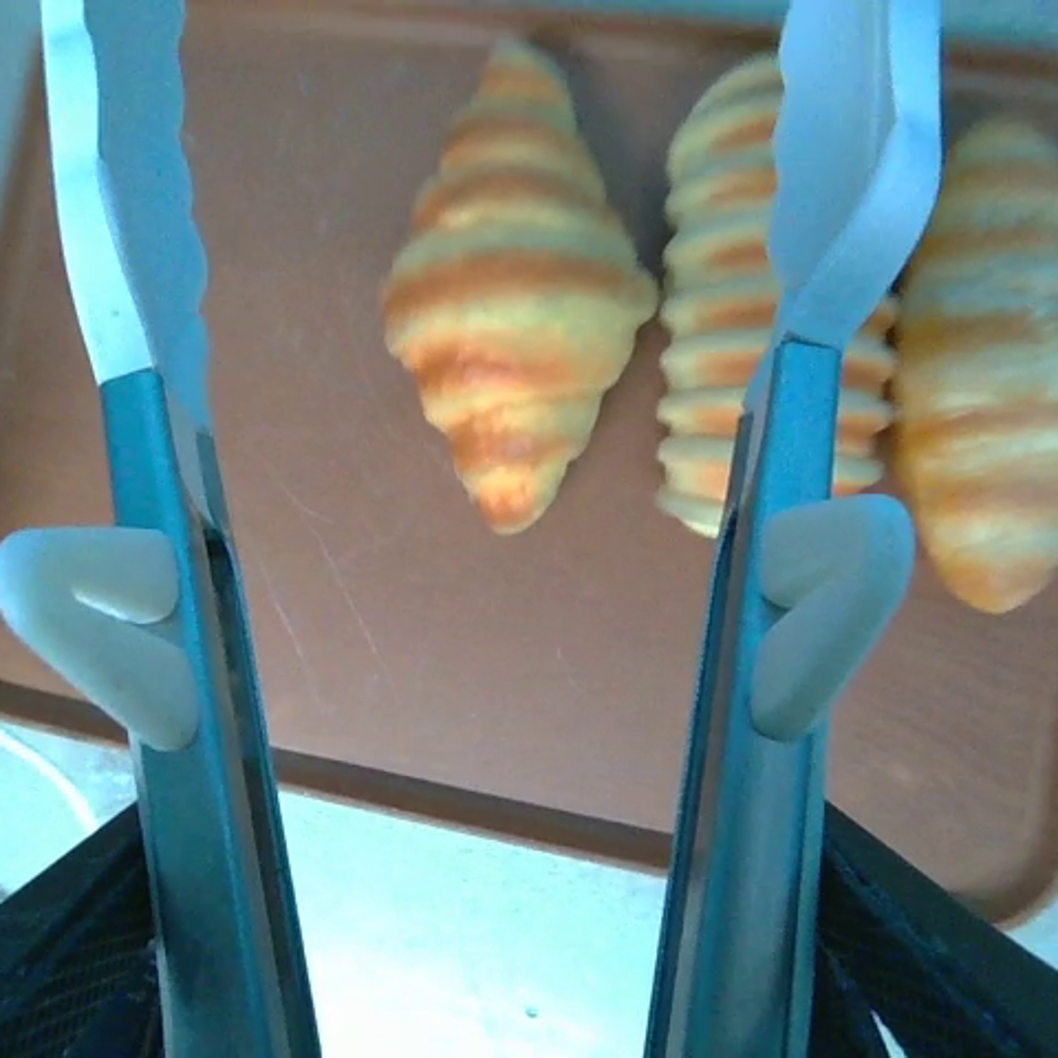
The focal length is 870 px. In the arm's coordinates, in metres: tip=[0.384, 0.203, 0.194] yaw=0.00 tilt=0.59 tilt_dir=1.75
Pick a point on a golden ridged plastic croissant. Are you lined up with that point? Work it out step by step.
Golden ridged plastic croissant: at (719, 292)
Going straight down, the gripper lands at: (549, 679)
Error right in the picture ≈ 0.051 m
Error up in the picture ≈ 0.111 m
Picture right, in the arm's axes = (cos(yaw), sin(yaw)) = (cos(0.00), sin(0.00)) = (1.000, 0.000)
Picture up, in the arm's axes = (-sin(yaw), cos(yaw)) = (0.000, 1.000)
Move = error right × picture right + error up × picture up = 0.051 × (1.000, 0.000) + 0.111 × (0.000, 1.000) = (0.051, 0.111) m
Goal = tip + move = (0.384, 0.203) + (0.051, 0.111) = (0.435, 0.314) m
Length of the move = √(0.051² + 0.111²) = 0.122 m
Lined up (within 0.02 m)? 0.122 ≥ 0.02, so no
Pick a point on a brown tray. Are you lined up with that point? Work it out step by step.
Brown tray: at (466, 677)
Going straight down, the gripper lands at: (549, 679)
Error right in the picture ≈ -0.027 m
Error up in the picture ≈ 0.001 m
Picture right, in the arm's axes = (cos(yaw), sin(yaw)) = (cos(0.00), sin(0.00)) = (1.000, 0.000)
Picture up, in the arm's axes = (-sin(yaw), cos(yaw)) = (0.000, 1.000)
Move = error right × picture right + error up × picture up = -0.027 × (1.000, 0.000) + 0.001 × (0.000, 1.000) = (-0.027, 0.001) m
Goal = tip + move = (0.384, 0.203) + (-0.027, 0.001) = (0.357, 0.204) m
Length of the move = √((-0.027)² + 0.001²) = 0.027 m
Lined up (within 0.02 m)? 0.027 ≥ 0.02, so no
